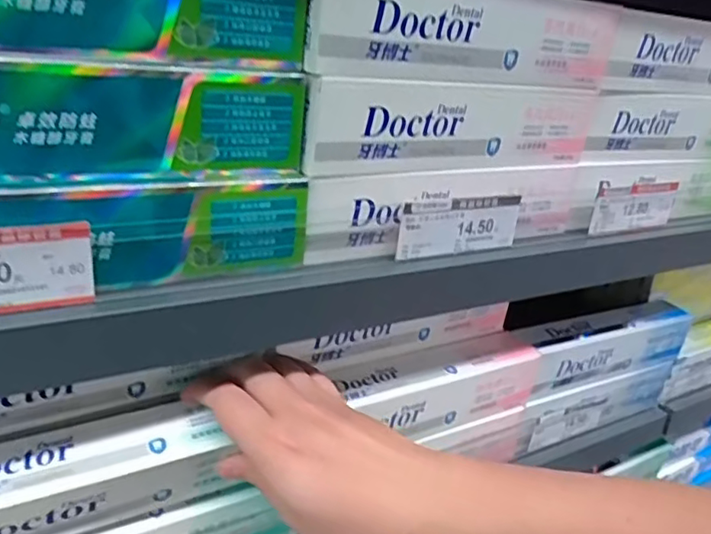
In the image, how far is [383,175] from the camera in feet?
1.215

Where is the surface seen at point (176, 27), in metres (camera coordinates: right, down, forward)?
(-0.086, -0.115, 0.288)

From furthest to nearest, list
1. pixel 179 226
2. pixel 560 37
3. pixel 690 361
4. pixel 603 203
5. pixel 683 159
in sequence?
pixel 690 361 → pixel 683 159 → pixel 603 203 → pixel 560 37 → pixel 179 226

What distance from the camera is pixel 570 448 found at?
60.1 centimetres

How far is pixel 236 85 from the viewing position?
0.308 meters

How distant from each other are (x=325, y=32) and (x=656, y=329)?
1.541 ft

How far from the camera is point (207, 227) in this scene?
0.323m

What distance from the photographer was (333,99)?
33.4 cm

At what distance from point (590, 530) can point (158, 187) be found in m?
0.290

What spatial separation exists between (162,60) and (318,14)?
0.277ft

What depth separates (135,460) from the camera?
0.347 metres

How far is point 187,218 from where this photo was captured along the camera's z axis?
315mm

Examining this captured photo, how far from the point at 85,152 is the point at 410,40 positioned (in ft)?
0.605

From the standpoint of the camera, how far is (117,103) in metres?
0.286

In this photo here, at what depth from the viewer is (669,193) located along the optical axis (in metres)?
0.514

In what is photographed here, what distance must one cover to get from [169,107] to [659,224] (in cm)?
42.0

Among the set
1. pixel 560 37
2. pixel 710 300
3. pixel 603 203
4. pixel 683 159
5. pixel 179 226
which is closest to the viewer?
pixel 179 226

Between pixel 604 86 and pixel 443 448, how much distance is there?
31.6cm

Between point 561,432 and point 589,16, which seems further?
point 561,432

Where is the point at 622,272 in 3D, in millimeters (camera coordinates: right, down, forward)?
(220, 5, 494)

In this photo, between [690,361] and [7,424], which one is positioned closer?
[7,424]

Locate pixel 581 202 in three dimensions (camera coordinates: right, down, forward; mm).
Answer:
(179, -51, 476)

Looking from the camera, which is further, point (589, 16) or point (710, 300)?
point (710, 300)
